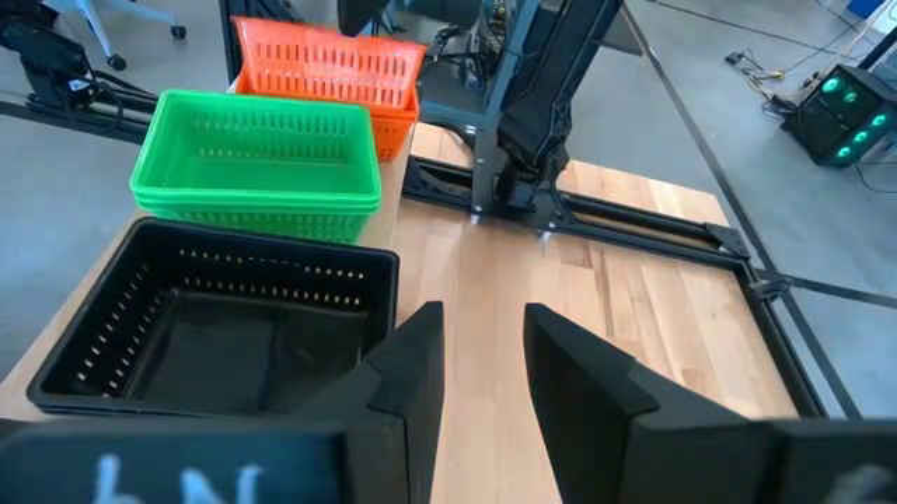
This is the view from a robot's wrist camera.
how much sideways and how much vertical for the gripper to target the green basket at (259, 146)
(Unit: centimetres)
16.5 centimeters left, 0.5 centimeters up

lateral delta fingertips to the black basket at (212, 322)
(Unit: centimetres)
16.1 centimeters left

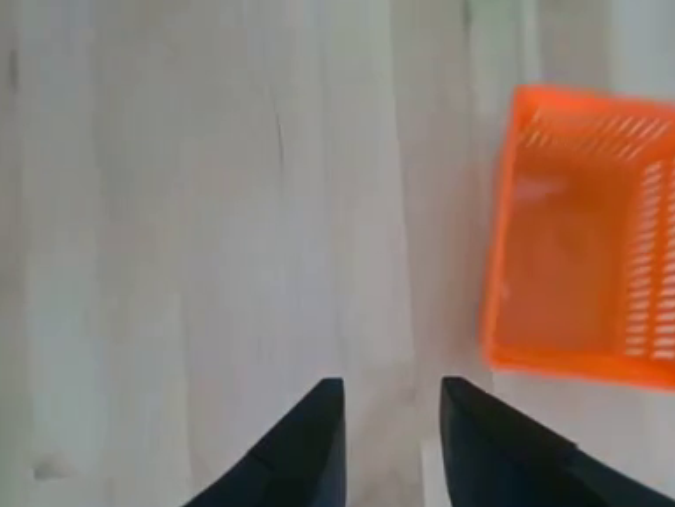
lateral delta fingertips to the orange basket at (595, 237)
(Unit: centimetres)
15.7 centimeters right

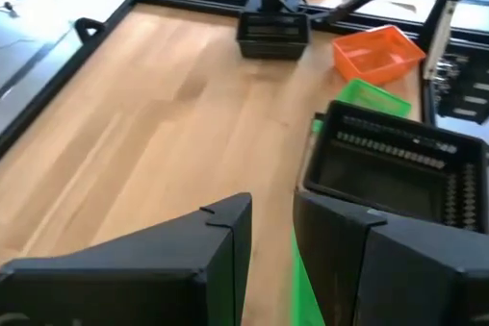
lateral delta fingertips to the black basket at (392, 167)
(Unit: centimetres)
17.5 centimeters right

